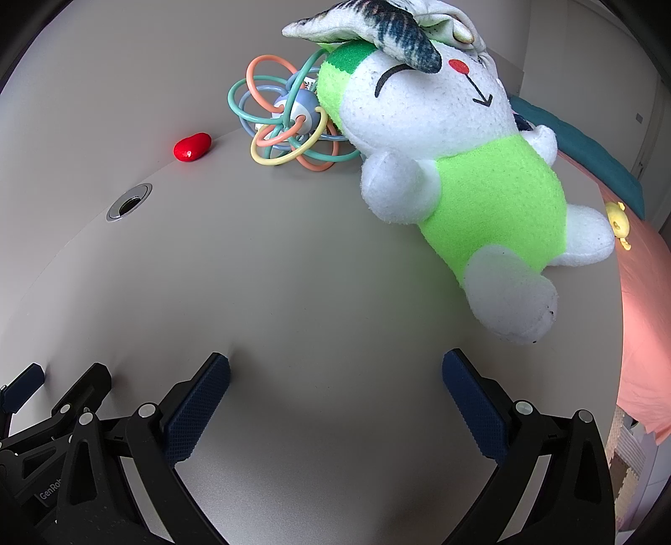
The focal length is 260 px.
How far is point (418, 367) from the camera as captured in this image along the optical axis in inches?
4.44

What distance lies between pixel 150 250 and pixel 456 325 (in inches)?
8.26

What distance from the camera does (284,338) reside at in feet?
0.397

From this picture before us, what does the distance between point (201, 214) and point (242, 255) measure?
0.206 feet

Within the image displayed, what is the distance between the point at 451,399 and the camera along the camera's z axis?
0.338 ft

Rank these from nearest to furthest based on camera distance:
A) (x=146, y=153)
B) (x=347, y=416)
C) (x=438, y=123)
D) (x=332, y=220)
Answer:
(x=438, y=123)
(x=347, y=416)
(x=332, y=220)
(x=146, y=153)

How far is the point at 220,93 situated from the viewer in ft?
0.756

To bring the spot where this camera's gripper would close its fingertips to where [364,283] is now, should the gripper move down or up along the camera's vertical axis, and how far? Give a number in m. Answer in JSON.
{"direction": "up", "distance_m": 0.037}

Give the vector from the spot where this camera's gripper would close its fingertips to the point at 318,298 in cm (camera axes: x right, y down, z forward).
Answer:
(-1.0, -2.9, 0.5)

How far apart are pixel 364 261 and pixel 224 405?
0.107m

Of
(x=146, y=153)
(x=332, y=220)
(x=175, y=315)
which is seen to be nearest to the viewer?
(x=175, y=315)

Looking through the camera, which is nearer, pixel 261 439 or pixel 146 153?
pixel 261 439

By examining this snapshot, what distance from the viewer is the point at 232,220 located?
17.0 cm

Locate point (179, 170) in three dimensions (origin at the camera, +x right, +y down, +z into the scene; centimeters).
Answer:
(-16.9, -12.3, 22.2)

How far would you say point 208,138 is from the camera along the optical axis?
0.760ft

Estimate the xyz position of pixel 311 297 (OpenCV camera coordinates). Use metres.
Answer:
(-0.012, 0.007, 0.134)

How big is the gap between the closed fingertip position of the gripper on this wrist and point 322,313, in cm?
2.3

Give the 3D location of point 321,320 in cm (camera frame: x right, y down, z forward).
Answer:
(-0.7, 1.8, 12.7)

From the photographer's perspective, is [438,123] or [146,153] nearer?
[438,123]

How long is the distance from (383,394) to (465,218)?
0.277 ft

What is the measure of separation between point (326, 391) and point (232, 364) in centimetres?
4.7

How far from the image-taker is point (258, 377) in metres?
0.110

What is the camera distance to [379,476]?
8.5 cm

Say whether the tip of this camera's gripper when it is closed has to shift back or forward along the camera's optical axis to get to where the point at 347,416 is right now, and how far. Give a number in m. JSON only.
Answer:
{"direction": "back", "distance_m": 0.029}

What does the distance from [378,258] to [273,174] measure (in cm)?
12.5

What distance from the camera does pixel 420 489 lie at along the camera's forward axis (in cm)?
8.0

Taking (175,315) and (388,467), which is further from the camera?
(175,315)
